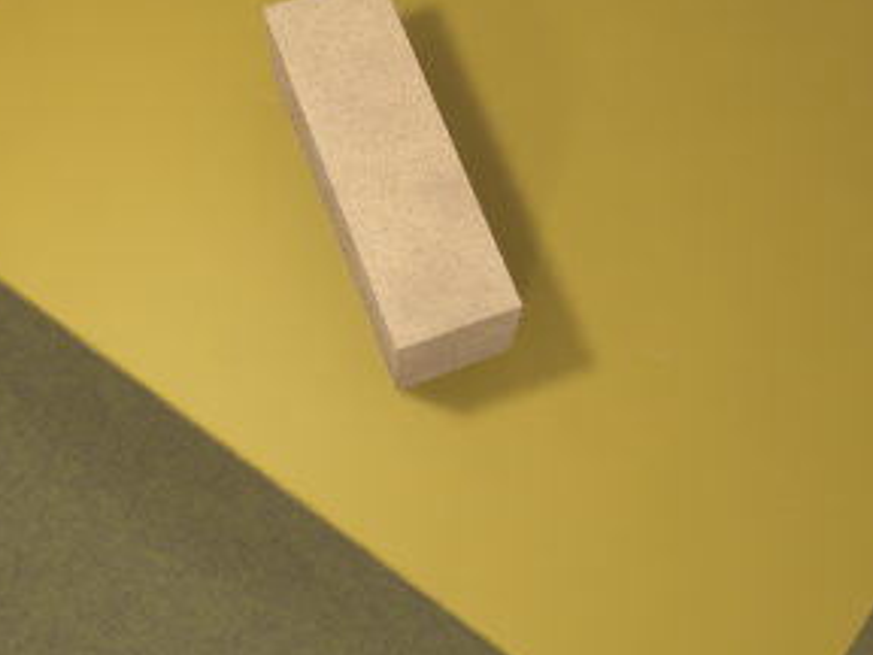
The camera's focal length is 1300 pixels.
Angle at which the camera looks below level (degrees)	72°
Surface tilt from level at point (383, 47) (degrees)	0°
